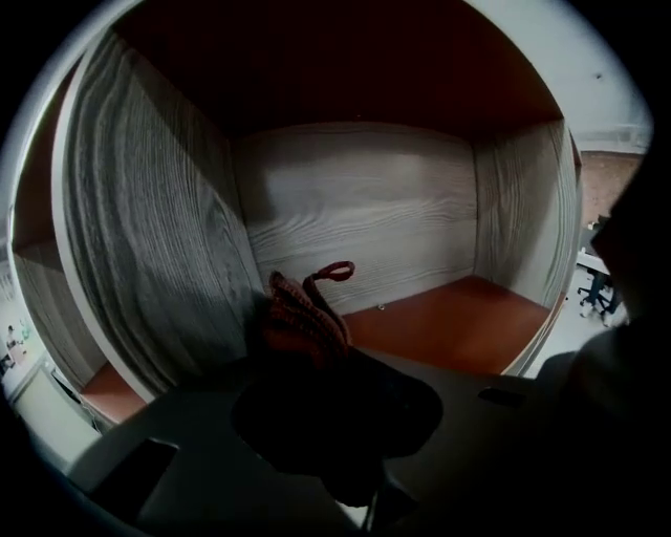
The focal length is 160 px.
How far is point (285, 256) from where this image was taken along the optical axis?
0.507ft

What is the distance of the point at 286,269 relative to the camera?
0.521 feet

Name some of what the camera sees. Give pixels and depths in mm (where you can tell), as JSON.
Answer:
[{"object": "red-brown shelf board", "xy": [462, 320]}, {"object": "red-brown knitted cloth", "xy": [303, 313], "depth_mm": 95}]

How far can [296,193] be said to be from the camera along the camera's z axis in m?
0.14

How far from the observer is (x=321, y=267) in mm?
164

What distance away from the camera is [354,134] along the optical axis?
0.13 metres

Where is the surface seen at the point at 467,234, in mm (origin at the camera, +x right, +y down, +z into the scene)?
(186, -48, 183)

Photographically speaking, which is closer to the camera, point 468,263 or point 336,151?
point 336,151

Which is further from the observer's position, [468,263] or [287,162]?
[468,263]

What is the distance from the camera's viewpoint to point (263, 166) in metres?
0.12

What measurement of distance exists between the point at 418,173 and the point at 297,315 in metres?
0.19

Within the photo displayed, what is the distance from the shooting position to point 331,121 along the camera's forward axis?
4.70 inches

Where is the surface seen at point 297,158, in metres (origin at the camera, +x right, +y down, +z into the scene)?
(-0.035, -0.102, 0.128)

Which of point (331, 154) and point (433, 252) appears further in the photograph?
point (433, 252)

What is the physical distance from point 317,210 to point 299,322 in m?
0.10

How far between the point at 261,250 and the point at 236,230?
0.03 m

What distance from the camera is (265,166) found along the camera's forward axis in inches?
4.93

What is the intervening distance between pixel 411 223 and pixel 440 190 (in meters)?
0.06
